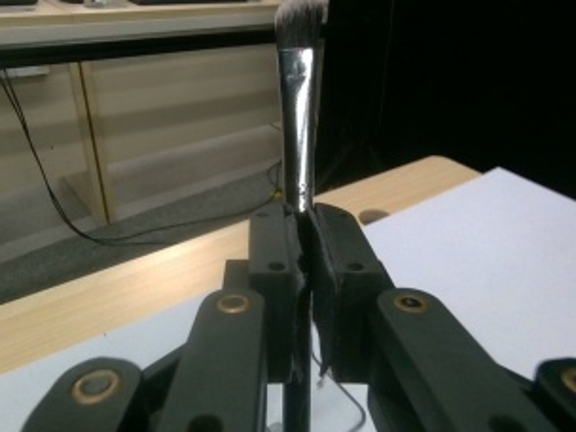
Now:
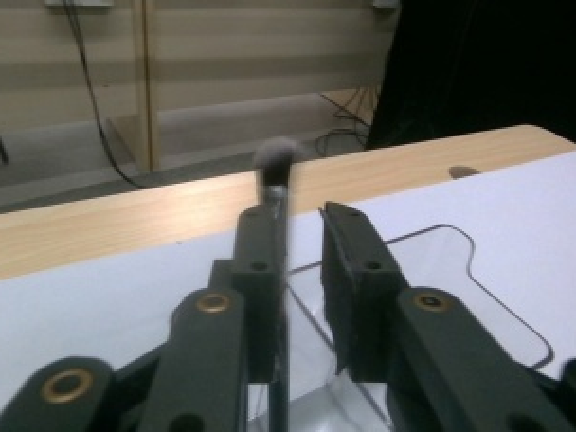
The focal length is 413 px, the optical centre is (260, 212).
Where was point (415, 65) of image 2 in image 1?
[347, 94]
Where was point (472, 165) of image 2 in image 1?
[384, 207]
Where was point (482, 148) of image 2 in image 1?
[392, 187]
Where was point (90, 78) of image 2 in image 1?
[33, 143]
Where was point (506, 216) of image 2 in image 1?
[405, 259]
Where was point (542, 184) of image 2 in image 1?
[439, 220]
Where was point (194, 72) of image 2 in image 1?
[138, 123]
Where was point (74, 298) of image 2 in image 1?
[9, 408]
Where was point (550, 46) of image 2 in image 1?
[459, 69]
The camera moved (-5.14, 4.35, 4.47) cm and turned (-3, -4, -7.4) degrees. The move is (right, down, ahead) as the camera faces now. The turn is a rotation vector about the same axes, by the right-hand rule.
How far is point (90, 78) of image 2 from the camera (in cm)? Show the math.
Match in image 1: (33, 143)
Lens distortion: small
Corrected for the turn = (33, 143) rotated by (3, 4, 7.4) degrees = (78, 97)
Disparity in y = 97 - 78 = 19 px
Pixels from centre = 97 - 212 = -115 px
Depth = (focal length · move down - pixels from centre · move ahead) / disparity = (413 · 4.35 - (-115) · 4.47) / 19 = (1796.55 - (-514.05)) / 19 = 2310.6 / 19 = 121.6 cm
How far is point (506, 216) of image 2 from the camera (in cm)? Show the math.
Match in image 1: (405, 259)
Lens distortion: small
Corrected for the turn = (405, 259) rotated by (3, 4, 7.4) degrees = (431, 259)
Disparity in x = 431 - 506 = -75 px
Pixels from centre = 431 - 260 = 171 px
Depth = (focal length · move right - pixels from centre · move ahead) / disparity = (413 · (-5.14) - 171 · 4.47) / (-75) = (-2122.82 - 764.37) / (-75) = -2887.19 / (-75) = 38.5 cm
